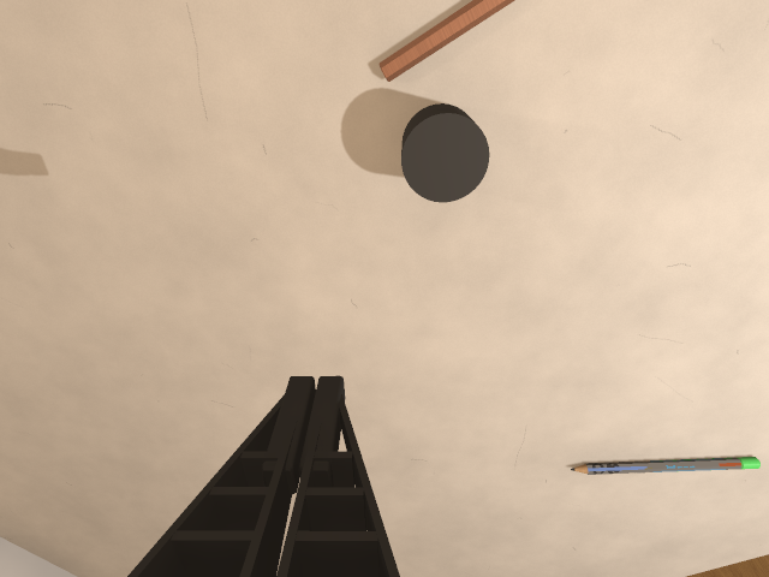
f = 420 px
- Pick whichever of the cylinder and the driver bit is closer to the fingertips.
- The cylinder
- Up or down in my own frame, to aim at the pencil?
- Down
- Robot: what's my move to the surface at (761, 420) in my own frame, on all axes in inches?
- 11.2 inches right, 6.2 inches down, 5.6 inches forward
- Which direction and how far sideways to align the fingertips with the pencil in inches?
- 9.2 inches right
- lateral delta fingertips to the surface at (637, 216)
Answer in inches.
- 6.1 inches right
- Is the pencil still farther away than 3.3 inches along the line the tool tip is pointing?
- Yep
